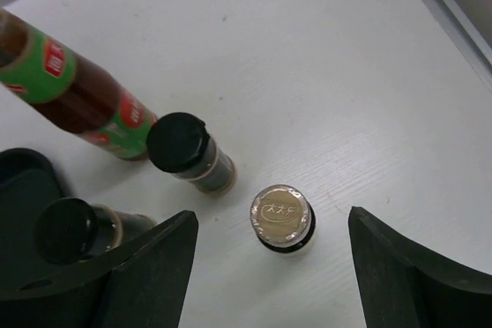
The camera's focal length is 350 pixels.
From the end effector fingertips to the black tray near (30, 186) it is 30 cm.
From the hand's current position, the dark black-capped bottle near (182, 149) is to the left.
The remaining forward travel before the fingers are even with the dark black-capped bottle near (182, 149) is 7 cm.
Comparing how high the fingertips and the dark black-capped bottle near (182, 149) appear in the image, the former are lower.
